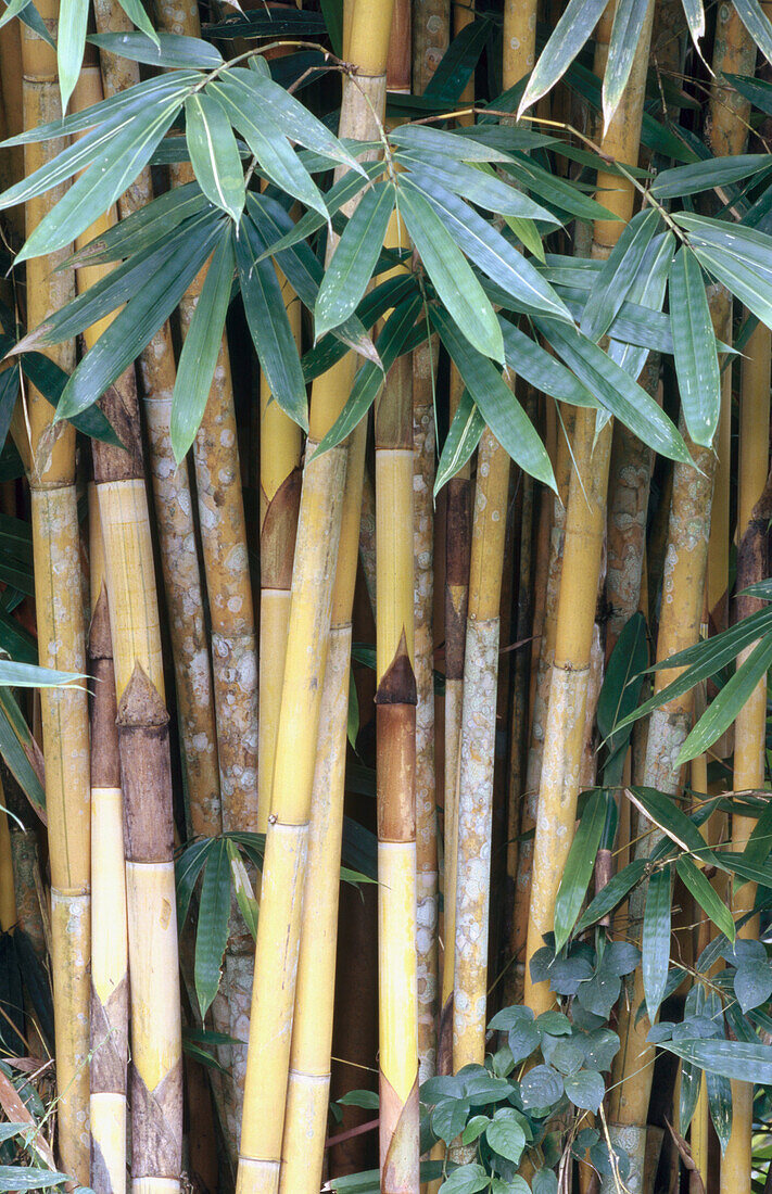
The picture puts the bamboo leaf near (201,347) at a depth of 157 cm.
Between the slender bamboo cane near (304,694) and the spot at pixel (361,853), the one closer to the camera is the slender bamboo cane near (304,694).
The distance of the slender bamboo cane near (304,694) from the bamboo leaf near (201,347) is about 41 cm.
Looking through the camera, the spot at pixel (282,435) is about 186 cm away.
